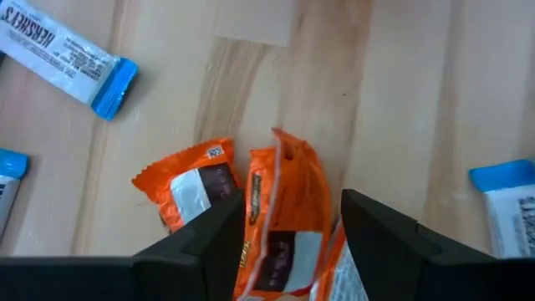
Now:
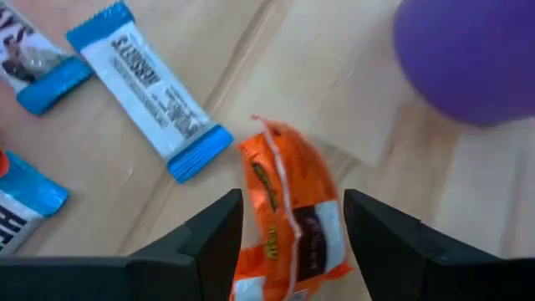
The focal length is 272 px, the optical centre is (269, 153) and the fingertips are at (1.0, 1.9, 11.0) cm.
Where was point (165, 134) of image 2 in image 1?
[77, 82]
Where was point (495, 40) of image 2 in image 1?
out of view
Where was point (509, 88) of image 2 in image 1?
out of view
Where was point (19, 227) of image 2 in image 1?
[1, 190]
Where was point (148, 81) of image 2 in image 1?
[45, 41]
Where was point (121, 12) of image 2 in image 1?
out of view
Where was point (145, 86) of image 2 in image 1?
[44, 46]
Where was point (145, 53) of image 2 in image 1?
[31, 15]
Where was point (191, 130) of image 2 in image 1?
[98, 71]
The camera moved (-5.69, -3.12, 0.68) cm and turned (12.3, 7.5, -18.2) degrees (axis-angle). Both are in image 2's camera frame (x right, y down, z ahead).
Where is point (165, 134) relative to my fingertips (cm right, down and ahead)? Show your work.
In image 1: (77, 82)
Lens distortion: small
With the camera's turn undone = (77, 82) rotated by (-12.3, -7.5, 18.2) degrees = (57, 73)
Parallax in x = 57 - 165 = -108 px
Pixels from centre = 57 - 269 = -212 px
Depth = (focal length * move right - pixels from centre * move ahead) / parallax = (272 * (-5.69) - (-212) * 0.68) / (-108) = (-1547.68 - (-144.16)) / (-108) = -1403.52 / (-108) = 13.0 cm
Right of the camera = (x - centre x) * depth / focal length = (165 - 269) * 13.0 / 272 = -5.0 cm
Down from the camera = (y - centre y) * depth / focal length = (134 - 153) * 13.0 / 272 = -0.9 cm
Offset = (right, down, depth) - fingertips = (-5.0, -0.9, 13.0) - (1.0, 1.9, 11.0) = (-6.0, -2.8, 2.0) cm
If I closed now, would that point be between the fingertips? no
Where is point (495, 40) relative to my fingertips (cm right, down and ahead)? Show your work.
In image 1: out of view, so can't triangulate
Estimated depth ~ 11.5 cm
Right of the camera = (x - centre x) * depth / focal length = (495 - 269) * 11.5 / 272 = 9.6 cm
Down from the camera = (y - centre y) * depth / focal length = (40 - 153) * 11.5 / 272 = -4.8 cm
Offset = (right, down, depth) - fingertips = (9.6, -4.8, 11.5) - (1.0, 1.9, 11.0) = (8.6, -6.7, 0.5) cm
If I closed now, would that point be between the fingertips? no
